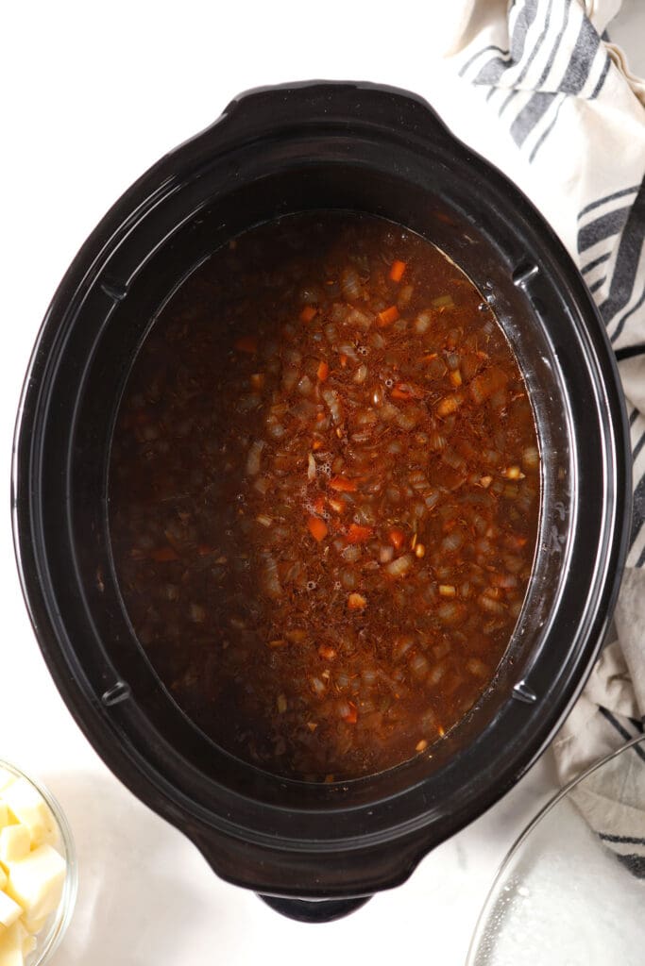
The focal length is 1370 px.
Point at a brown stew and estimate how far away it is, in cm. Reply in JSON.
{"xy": [323, 493], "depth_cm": 61.2}
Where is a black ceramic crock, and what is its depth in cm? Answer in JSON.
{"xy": [76, 448], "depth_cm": 59.6}
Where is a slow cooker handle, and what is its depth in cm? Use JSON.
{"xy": [324, 113], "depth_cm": 57.0}
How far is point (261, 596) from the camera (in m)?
0.620
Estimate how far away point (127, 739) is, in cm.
58.3
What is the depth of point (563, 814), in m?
0.646
